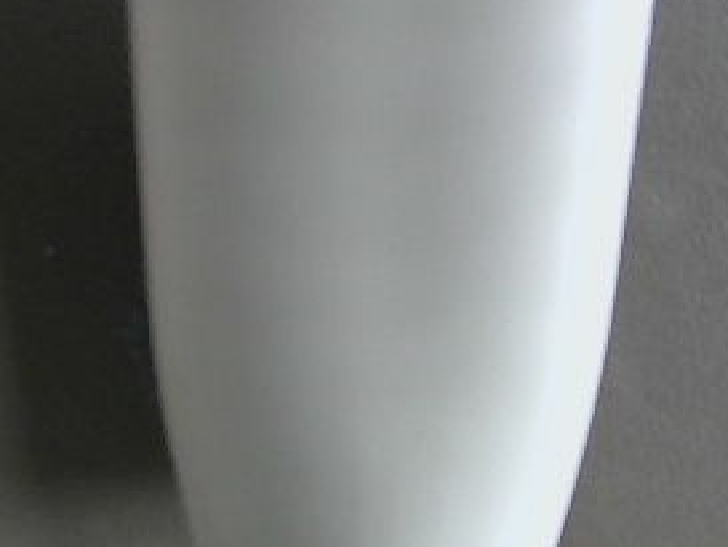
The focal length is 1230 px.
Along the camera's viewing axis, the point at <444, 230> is 0.110m out.
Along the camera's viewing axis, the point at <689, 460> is 0.169m out.
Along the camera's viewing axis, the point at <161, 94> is 0.116m out.
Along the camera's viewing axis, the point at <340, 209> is 0.109m out.
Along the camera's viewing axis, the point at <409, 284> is 0.109m out.
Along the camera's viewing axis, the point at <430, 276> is 0.110m out.
